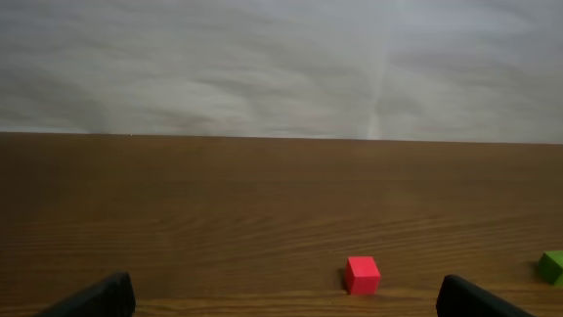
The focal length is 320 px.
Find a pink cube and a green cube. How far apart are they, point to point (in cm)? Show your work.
Pink cube: pixel (363, 276), depth ≈ 30.6 cm
Green cube: pixel (560, 268), depth ≈ 33.5 cm
Offset across the image ≈ 21.9 cm
Depth offset = 33.5 − 30.6 = 2.9 cm
Total distance = √(offset across the image² + depth offset²) = √(21.9² + 2.9²) = 22.1 cm
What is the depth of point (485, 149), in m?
0.678
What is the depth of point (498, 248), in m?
0.395
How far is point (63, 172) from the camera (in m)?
0.485
